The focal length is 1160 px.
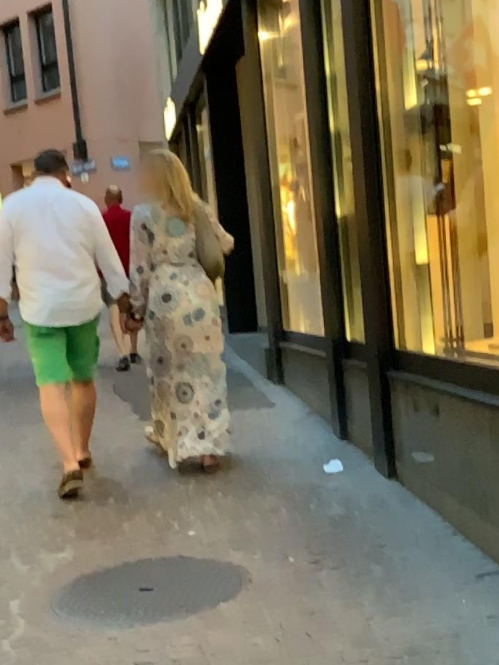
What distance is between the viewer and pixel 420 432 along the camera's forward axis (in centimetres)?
505

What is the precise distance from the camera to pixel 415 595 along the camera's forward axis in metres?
3.78

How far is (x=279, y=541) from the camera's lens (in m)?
4.54

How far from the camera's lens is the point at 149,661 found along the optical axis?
3.45 m
